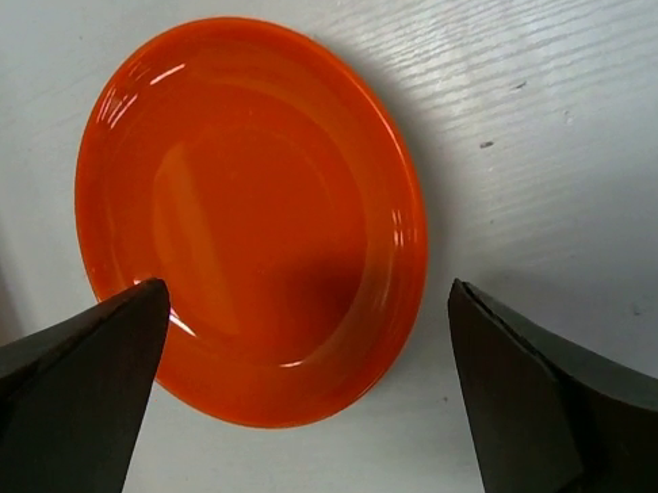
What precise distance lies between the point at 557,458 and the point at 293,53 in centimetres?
14.1

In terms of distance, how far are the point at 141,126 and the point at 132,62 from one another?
0.025m

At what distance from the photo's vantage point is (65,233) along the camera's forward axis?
26.1 cm

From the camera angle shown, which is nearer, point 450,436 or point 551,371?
point 551,371

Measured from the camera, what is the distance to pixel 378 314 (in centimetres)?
19.0

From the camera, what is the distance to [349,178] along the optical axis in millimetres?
190

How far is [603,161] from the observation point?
16.8 cm

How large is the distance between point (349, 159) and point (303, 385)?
8.9 centimetres

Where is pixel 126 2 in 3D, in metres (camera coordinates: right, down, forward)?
(-0.086, -0.103, 0.220)

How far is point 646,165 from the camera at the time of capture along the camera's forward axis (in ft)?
0.538

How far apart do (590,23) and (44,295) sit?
0.898ft

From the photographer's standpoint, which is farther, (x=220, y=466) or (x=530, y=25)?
(x=220, y=466)

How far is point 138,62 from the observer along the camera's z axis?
0.642 ft

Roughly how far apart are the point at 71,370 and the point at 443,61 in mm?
147

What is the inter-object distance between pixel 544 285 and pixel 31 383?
0.157 meters

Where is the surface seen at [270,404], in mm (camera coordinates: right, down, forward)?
(-23, 62, 211)

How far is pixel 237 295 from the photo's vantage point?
221mm

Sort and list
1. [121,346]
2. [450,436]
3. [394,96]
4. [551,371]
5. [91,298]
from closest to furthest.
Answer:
[551,371] < [121,346] < [394,96] < [450,436] < [91,298]

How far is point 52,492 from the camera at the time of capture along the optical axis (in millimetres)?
89

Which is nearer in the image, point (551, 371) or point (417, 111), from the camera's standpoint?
point (551, 371)

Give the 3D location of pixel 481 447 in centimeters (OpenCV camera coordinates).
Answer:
(3.4, 4.5, 12.0)

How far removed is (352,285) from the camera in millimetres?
200

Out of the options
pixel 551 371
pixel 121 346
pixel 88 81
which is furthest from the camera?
pixel 88 81
